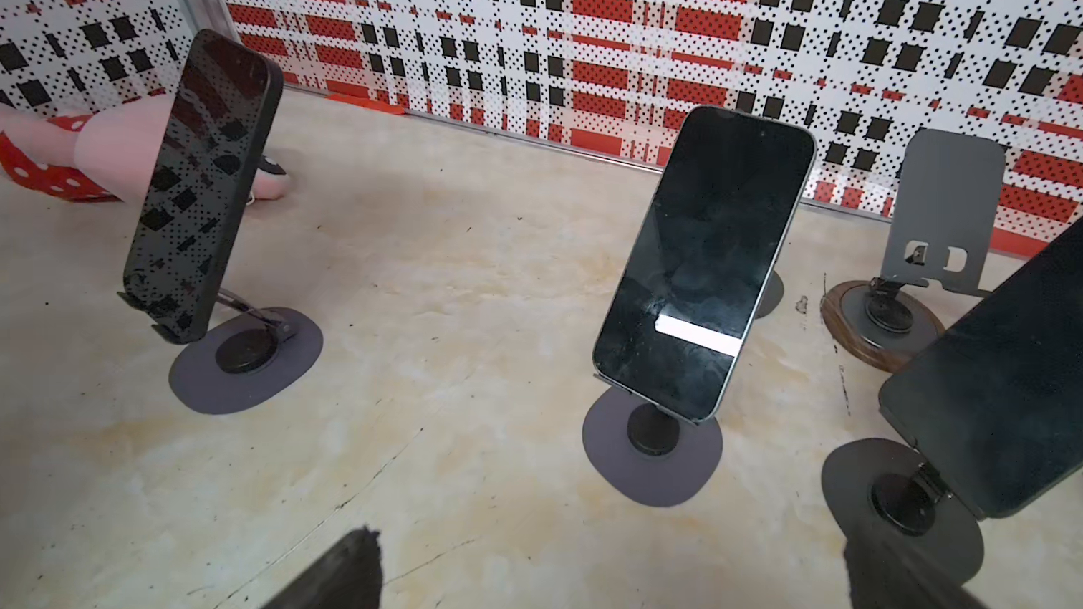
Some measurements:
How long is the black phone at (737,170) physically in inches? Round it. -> 6
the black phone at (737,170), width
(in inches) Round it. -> 3
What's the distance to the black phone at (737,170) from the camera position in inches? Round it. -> 10
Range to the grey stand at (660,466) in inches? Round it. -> 11
